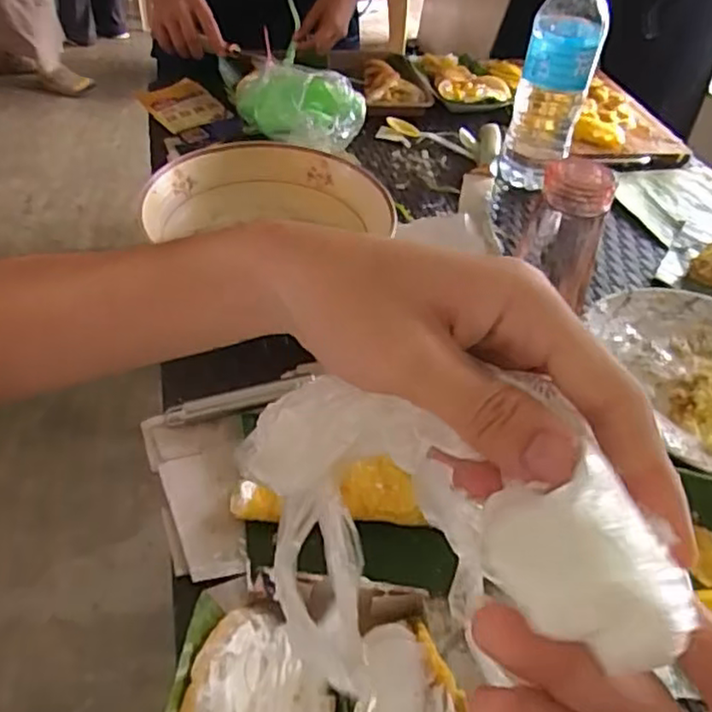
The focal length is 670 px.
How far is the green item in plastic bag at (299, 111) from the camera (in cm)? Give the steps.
Edge pixels: (234, 89), (365, 121)
Physical size ≈ 16.7 cm
Apparent size = √((365 - 234)² + (121 - 89)²) = 135 px
Distance = focal length · physical size / apparent size = 670 · 16.7 / 135 = 82.9 cm
